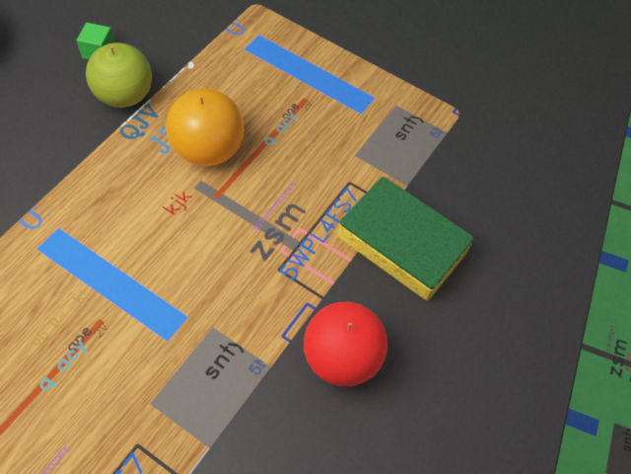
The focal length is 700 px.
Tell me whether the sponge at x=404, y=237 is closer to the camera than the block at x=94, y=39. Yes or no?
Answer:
yes
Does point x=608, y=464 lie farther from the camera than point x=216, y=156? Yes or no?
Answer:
yes
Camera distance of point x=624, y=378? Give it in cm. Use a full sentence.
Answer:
As far as I can tell, point x=624, y=378 is 144.8 cm from the camera.
